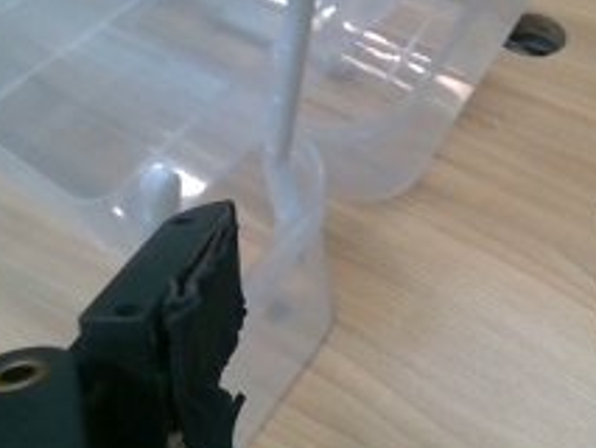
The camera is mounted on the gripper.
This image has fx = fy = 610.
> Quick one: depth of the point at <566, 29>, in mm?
406 mm
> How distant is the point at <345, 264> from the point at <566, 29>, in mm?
246 mm
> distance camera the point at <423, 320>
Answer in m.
0.293 m
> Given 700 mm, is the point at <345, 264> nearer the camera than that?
yes
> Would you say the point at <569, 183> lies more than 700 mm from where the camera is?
no
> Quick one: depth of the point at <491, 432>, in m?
0.258 m
